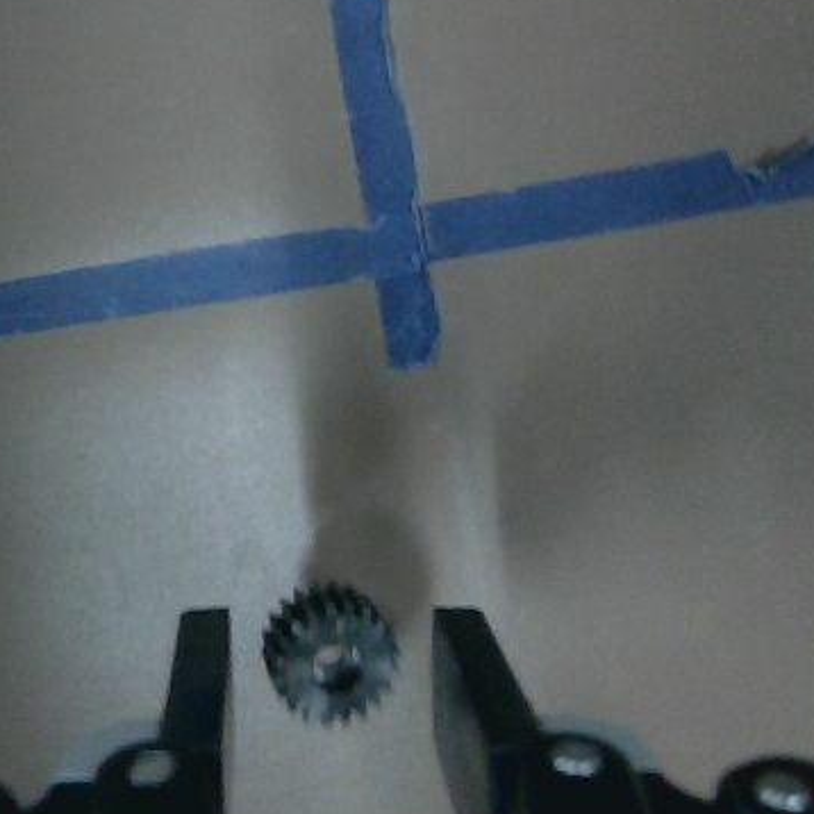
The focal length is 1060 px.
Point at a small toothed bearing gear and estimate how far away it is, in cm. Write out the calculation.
Pixel: (328, 665)
Edge pixels: (279, 604), (379, 704)
Size in pixels = √((379 - 279)² + (704 - 604)²) = 141 px
True size ≈ 2.5 cm
Distance = focal length · true size / size in pixels = 1060 · 2.5 / 141 = 18.8 cm
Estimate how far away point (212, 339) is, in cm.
19.1
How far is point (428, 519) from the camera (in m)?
0.19
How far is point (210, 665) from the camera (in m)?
0.14
